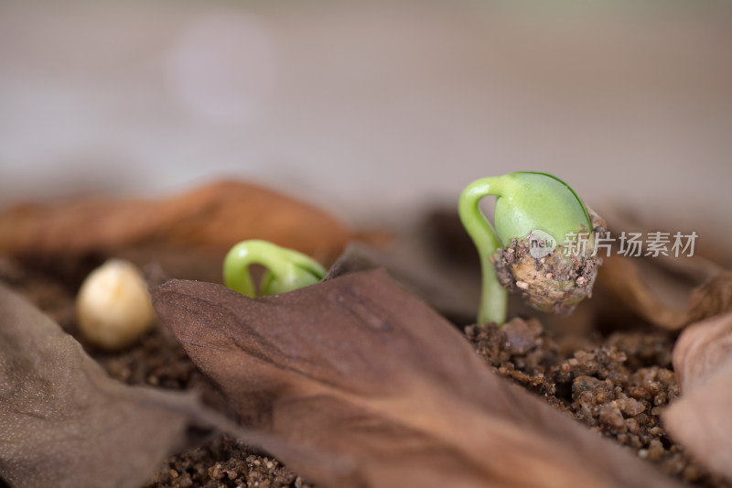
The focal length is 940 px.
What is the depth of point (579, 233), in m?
0.08
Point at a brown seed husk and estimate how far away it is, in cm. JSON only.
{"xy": [550, 272], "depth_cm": 8.1}
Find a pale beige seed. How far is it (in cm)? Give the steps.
Pixel: (113, 306)
Opposite edges: (108, 349), (120, 260)
Span in pixels = sqrt((120 - 108)^2 + (349 - 260)^2) = 90 px
True span ≈ 1.0 cm
Depth = focal length * true span / span in pixels = 940 * 1.0 / 90 = 10.4 cm
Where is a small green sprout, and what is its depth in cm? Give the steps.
Pixel: (532, 243)
Opposite edges: (500, 177), (565, 310)
Span in pixels = sqrt((565 - 500)^2 + (310 - 177)^2) = 148 px
True span ≈ 1.3 cm
Depth = focal length * true span / span in pixels = 940 * 1.3 / 148 = 8.3 cm
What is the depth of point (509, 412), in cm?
6.9
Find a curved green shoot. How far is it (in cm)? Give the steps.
Pixel: (517, 222)
Opposite edges: (479, 321), (552, 175)
Span in pixels = sqrt((552 - 479)^2 + (321 - 175)^2) = 163 px
True span ≈ 1.4 cm
Depth = focal length * true span / span in pixels = 940 * 1.4 / 163 = 8.1 cm
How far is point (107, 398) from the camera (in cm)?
7.3
